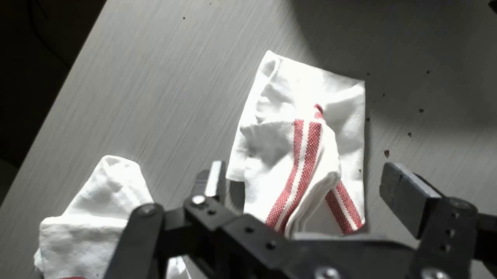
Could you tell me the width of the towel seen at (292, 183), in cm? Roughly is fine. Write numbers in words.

fourteen centimetres

